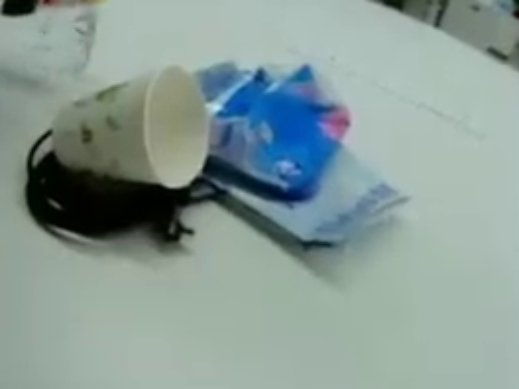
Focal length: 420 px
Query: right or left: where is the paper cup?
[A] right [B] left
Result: [B] left
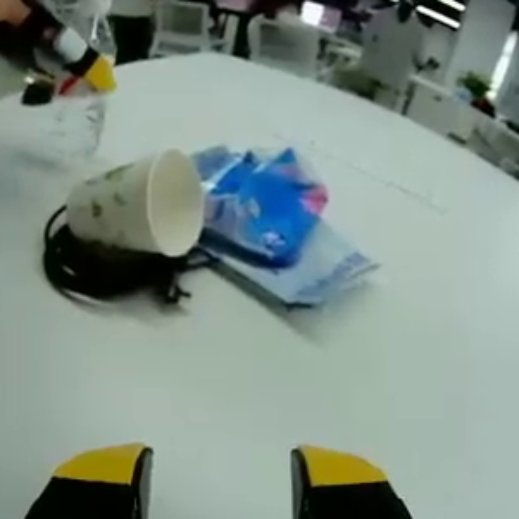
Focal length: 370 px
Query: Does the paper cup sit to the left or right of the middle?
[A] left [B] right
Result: [A] left
